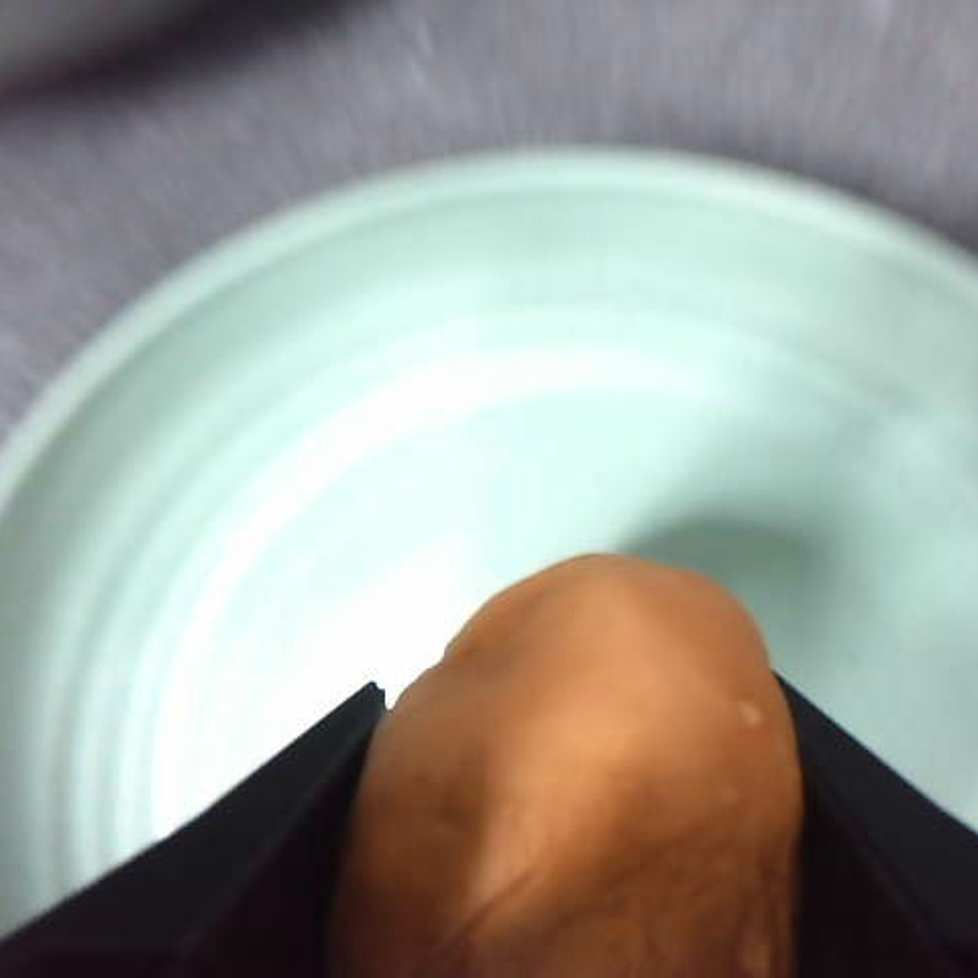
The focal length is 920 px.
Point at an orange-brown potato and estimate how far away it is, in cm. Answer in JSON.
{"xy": [575, 809], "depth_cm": 7.8}
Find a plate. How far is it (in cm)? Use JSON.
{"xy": [463, 375], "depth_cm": 14.7}
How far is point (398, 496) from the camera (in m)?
0.151
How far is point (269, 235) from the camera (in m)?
0.136
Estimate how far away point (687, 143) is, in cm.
15.7
